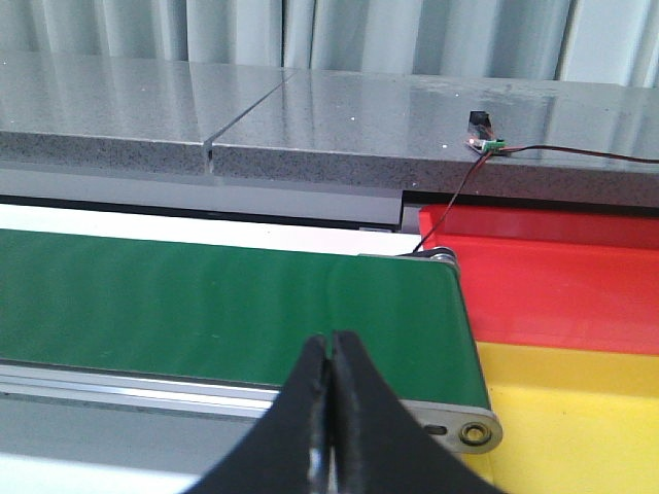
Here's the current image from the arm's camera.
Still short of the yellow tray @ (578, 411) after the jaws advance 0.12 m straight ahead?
yes
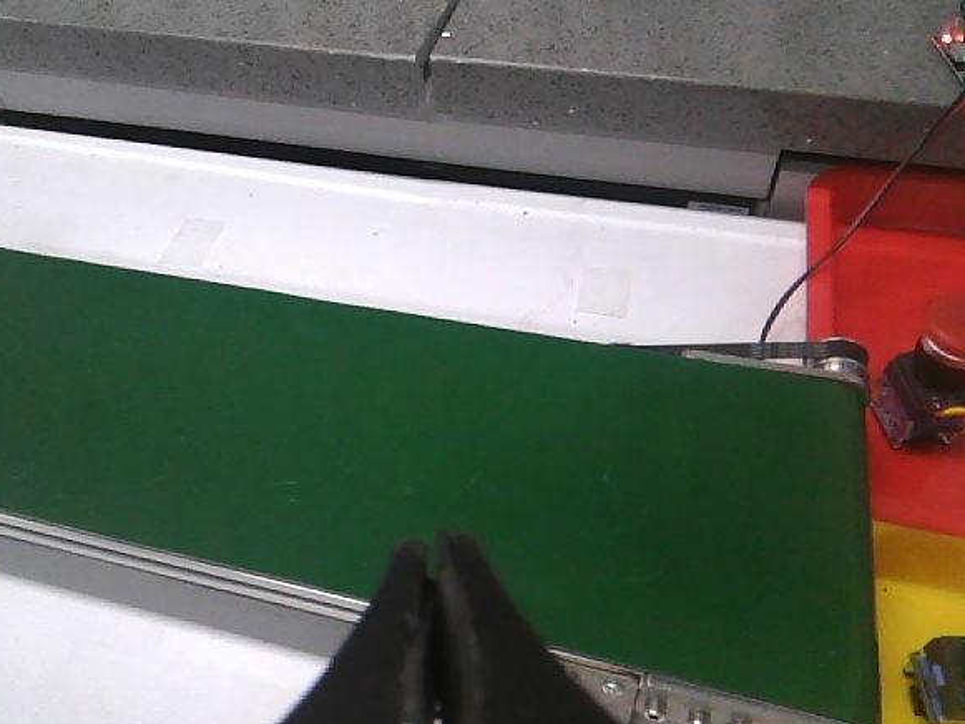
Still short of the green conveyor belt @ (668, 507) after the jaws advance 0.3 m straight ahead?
no
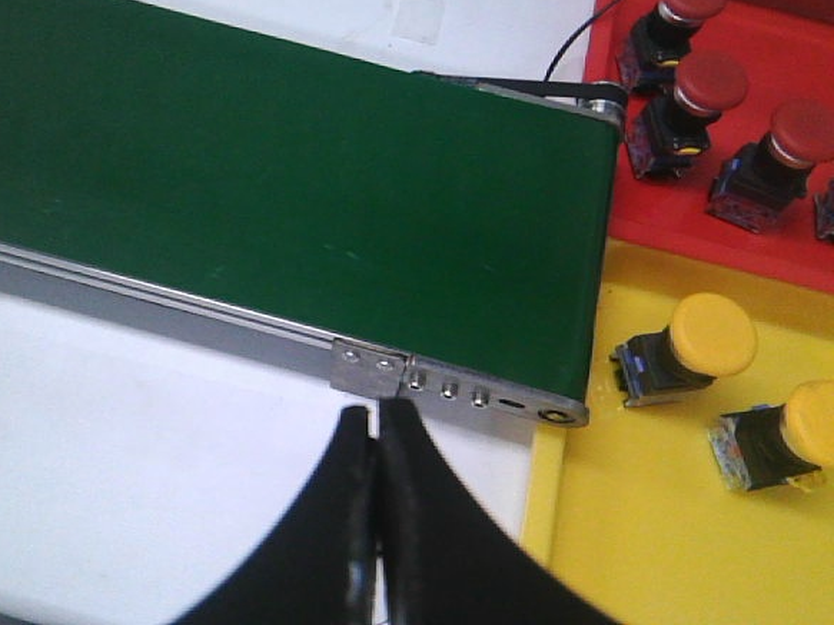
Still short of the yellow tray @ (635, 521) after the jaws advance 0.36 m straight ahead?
no
